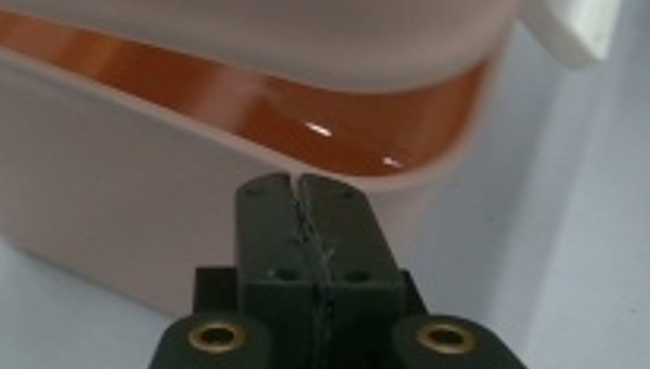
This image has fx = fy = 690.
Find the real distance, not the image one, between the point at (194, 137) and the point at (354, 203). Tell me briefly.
Looks like 56 millimetres.
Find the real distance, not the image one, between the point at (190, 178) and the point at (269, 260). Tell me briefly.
Looks like 82 millimetres.
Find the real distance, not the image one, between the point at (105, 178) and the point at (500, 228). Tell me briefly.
Looks like 167 millimetres.
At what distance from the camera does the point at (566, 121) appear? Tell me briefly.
That's 320 millimetres.
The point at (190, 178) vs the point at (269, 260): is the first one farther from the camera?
yes
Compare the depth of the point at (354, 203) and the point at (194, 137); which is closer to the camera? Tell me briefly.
The point at (354, 203) is in front.
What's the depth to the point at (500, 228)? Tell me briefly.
283 millimetres from the camera.
